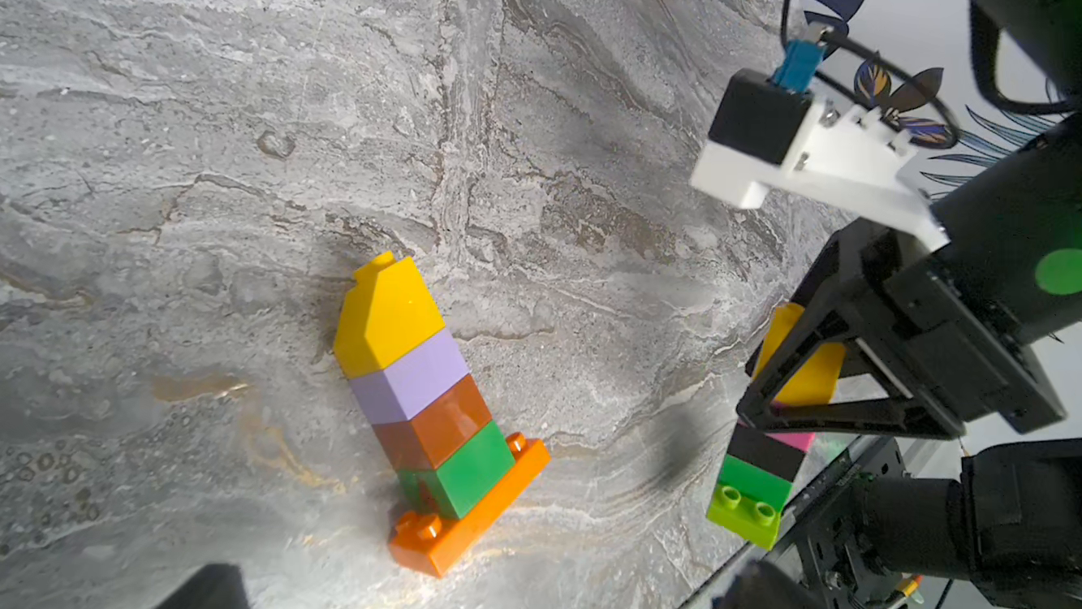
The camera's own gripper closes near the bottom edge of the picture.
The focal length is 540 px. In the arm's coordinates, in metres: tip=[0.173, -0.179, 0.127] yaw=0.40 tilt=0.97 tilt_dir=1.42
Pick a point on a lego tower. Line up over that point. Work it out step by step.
Lego tower: at (463, 468)
Going straight down, the gripper lands at: (281, 536)
Gap right in the picture ≈ 0.055 m
Gap up in the picture ≈ 0.020 m
Picture right, in the arm's axes = (cos(yaw), sin(yaw)) = (cos(0.40), sin(0.40)) = (0.921, 0.389)
Picture up, in the arm's axes = (-sin(yaw), cos(yaw)) = (-0.389, 0.921)
Move = gap right * picture right + gap up * picture up = 0.055 * (0.921, 0.389) + 0.020 * (-0.389, 0.921) = (0.043, 0.040) m
New position = tip + move = (0.173, -0.179) + (0.043, 0.040) = (0.216, -0.139) m
Distance to move = sqrt(0.043^2 + 0.040^2) = 0.059 m
Lined up before the move (within 0.02 m)? 0.059 >= 0.02, so no
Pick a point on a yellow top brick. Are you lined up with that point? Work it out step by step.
Yellow top brick: at (392, 320)
Going straight down, the gripper lands at: (281, 536)
Gap right in the picture ≈ 0.023 m
Gap up in the picture ≈ 0.068 m
Picture right, in the arm's axes = (cos(yaw), sin(yaw)) = (cos(0.40), sin(0.40)) = (0.921, 0.389)
Picture up, in the arm's axes = (-sin(yaw), cos(yaw)) = (-0.389, 0.921)
Move = gap right * picture right + gap up * picture up = 0.023 * (0.921, 0.389) + 0.068 * (-0.389, 0.921) = (-0.005, 0.072) m
New position = tip + move = (0.173, -0.179) + (-0.005, 0.072) = (0.168, -0.107) m
Distance to move = sqrt((-0.005)^2 + 0.072^2) = 0.072 m
Lined up (within 0.02 m)? 0.072 >= 0.02, so no
